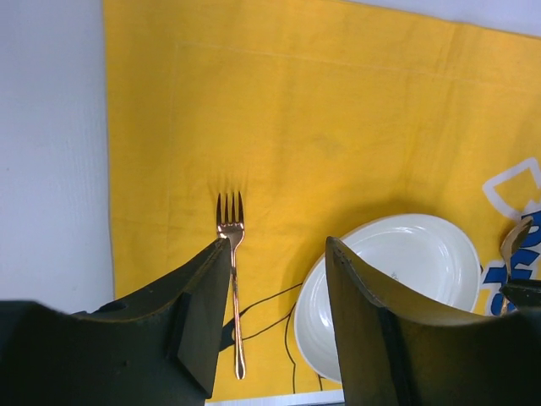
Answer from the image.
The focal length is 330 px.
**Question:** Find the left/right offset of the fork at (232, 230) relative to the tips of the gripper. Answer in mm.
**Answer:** 39 mm to the left.

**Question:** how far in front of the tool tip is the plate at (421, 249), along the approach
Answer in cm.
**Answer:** 9.7 cm.

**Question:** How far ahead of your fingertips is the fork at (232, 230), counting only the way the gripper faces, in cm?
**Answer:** 8.5 cm.

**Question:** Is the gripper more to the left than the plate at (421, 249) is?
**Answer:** Yes.

